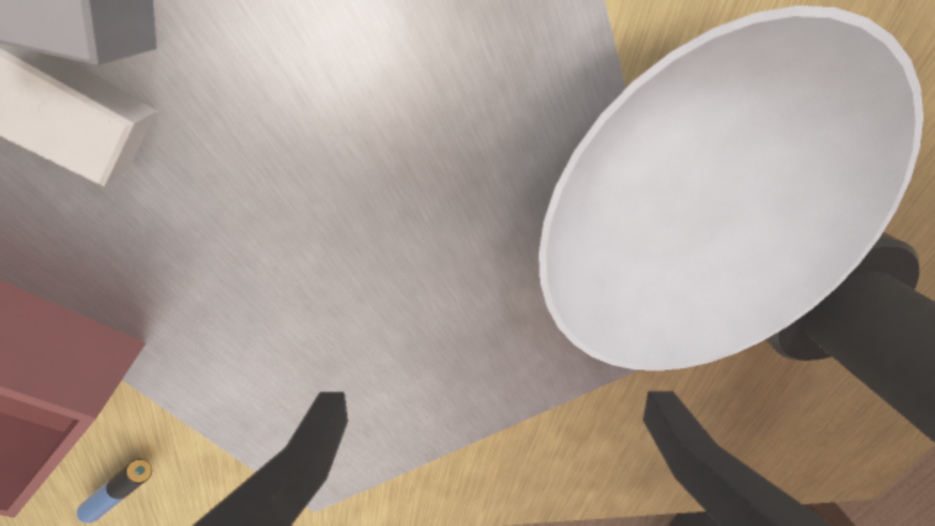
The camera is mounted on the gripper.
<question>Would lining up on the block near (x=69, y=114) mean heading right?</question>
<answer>no</answer>
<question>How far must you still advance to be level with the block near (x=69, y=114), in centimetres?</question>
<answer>2.6 centimetres</answer>
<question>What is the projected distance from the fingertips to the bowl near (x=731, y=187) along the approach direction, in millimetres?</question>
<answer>94 millimetres</answer>
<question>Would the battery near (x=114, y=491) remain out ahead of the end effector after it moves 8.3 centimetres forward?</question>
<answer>no</answer>
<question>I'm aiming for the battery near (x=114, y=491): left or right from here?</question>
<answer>left</answer>
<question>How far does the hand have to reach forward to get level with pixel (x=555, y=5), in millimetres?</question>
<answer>67 millimetres</answer>
